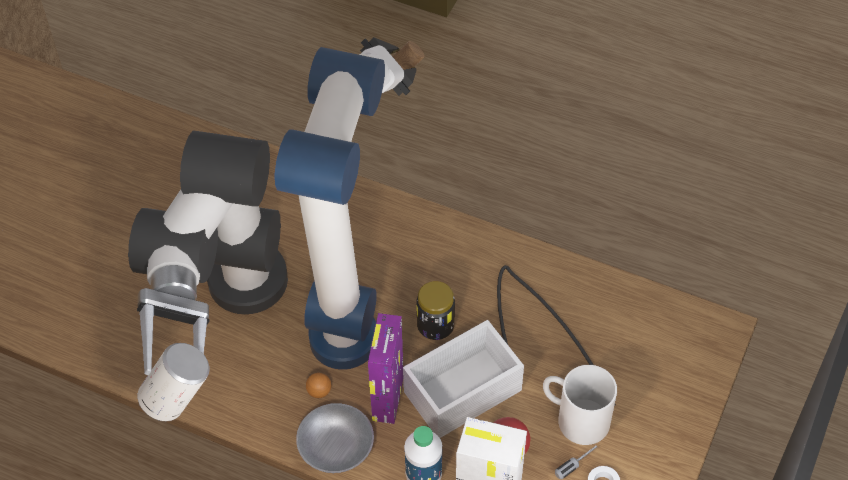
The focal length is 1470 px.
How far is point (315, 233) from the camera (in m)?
2.18
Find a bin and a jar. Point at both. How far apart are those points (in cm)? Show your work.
Bin: at (463, 378), depth ≈ 248.8 cm
Jar: at (435, 310), depth ≈ 245.7 cm
Gap in the image plane ≈ 12.6 cm
Depth gap = 248.8 - 245.7 = 3.1 cm
Distance = √(gap in the image plane² + depth gap²) = √(12.6² + 3.1²) = 13.0 cm
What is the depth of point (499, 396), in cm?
244.3
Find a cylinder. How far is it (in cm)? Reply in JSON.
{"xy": [409, 55], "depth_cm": 250.7}
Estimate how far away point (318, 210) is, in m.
2.12
